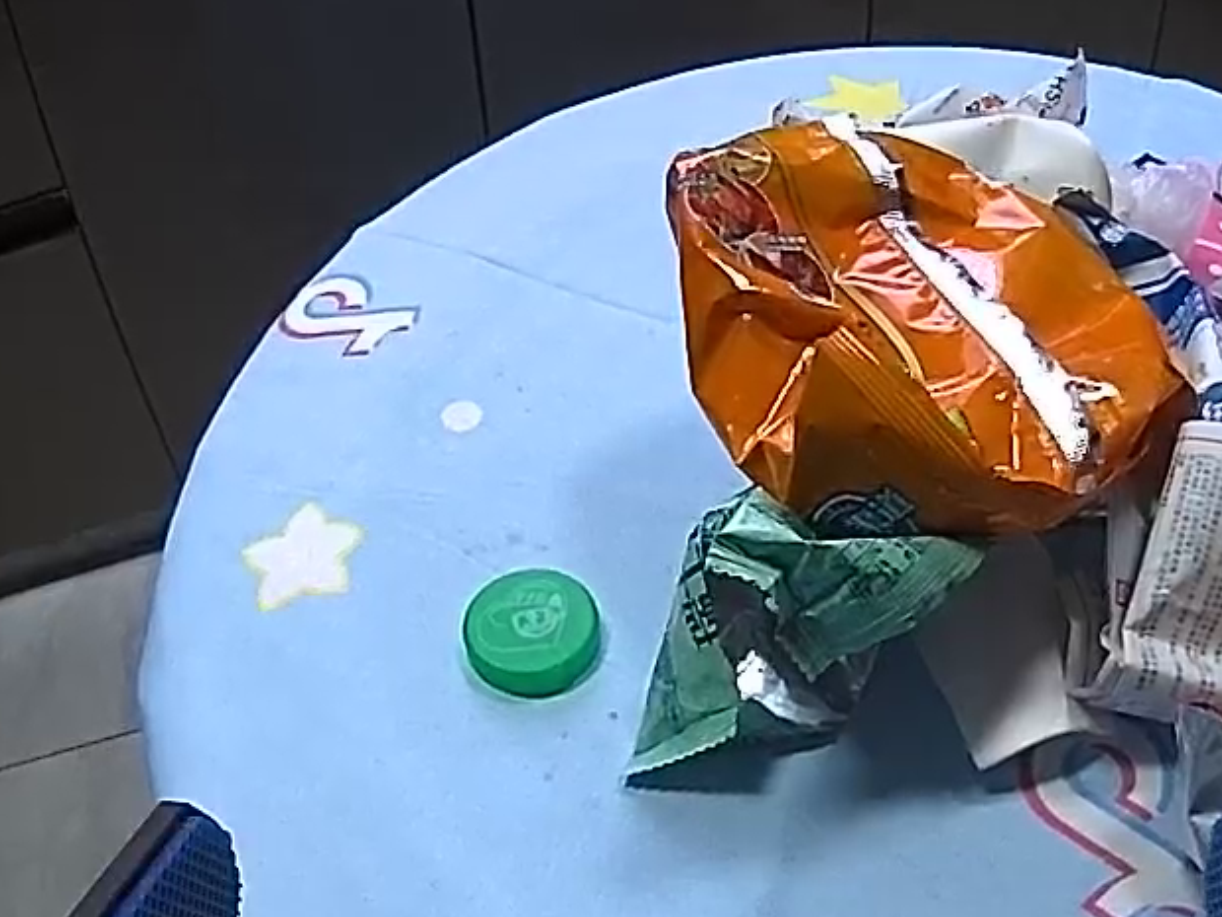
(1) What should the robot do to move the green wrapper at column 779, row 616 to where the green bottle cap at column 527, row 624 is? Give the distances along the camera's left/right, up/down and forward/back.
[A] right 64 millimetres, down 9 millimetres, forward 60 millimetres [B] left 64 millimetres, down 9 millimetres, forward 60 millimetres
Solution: B
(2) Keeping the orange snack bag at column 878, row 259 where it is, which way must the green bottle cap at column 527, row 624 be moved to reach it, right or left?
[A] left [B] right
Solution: B
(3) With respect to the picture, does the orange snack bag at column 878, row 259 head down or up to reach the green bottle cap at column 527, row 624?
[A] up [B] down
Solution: B
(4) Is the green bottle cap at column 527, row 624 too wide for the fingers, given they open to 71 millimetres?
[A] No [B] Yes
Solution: A
